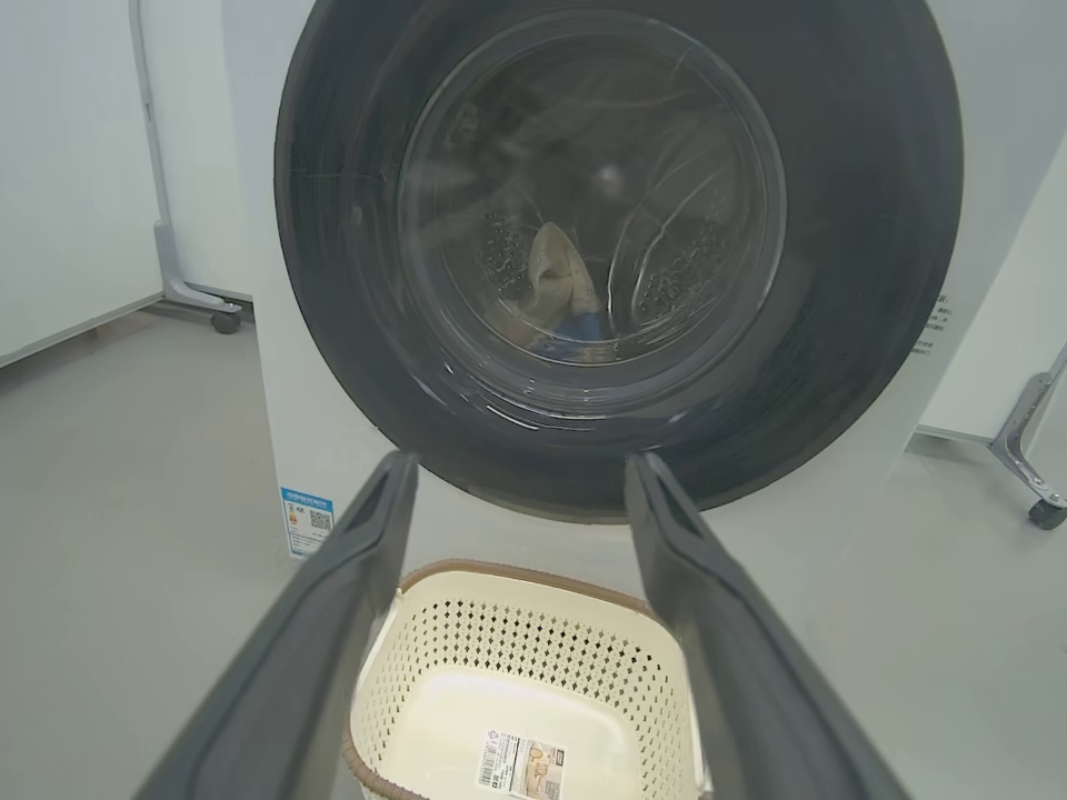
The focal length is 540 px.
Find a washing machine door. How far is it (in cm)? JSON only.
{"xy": [342, 223], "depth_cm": 43.9}
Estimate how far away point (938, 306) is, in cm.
38.1
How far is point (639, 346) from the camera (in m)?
0.493
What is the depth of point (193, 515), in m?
0.771
